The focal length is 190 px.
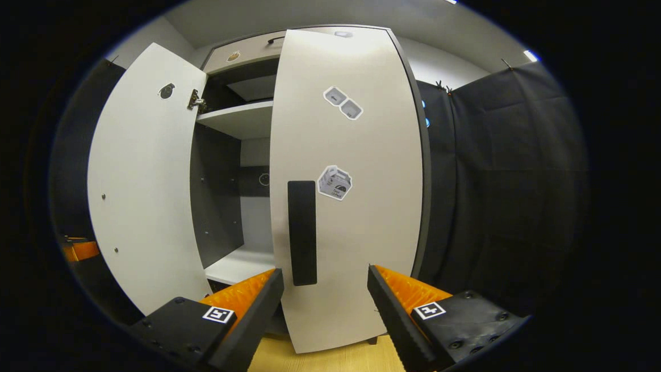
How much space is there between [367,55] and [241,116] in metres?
0.314

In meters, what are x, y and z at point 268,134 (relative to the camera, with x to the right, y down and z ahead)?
(-0.202, -0.192, 0.551)

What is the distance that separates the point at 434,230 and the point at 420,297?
107.5 centimetres

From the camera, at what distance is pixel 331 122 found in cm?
28.1

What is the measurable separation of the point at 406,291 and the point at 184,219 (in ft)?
1.326

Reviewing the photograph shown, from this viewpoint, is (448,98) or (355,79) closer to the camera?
(355,79)

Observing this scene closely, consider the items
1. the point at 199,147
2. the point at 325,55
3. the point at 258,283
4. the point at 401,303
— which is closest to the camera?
the point at 401,303

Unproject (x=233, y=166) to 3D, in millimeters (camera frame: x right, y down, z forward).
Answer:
(-322, -74, 539)

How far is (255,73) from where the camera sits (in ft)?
1.221

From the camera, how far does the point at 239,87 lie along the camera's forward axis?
44.4cm

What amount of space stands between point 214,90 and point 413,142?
1.665 feet

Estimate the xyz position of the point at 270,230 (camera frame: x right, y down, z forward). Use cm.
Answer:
(-22.0, 18.8, 62.7)

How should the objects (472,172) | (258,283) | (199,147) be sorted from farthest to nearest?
(472,172)
(199,147)
(258,283)

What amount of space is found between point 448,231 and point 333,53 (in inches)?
46.77

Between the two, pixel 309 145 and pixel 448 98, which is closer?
pixel 309 145

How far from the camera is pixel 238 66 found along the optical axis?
31.4 centimetres

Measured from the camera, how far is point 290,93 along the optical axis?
0.908 feet

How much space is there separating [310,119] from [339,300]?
0.379 meters

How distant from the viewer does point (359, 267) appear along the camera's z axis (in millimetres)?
287

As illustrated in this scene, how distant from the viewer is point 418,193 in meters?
0.291

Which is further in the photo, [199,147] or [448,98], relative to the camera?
[448,98]

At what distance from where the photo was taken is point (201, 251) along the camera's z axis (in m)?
0.342

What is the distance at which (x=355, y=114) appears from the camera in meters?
0.283
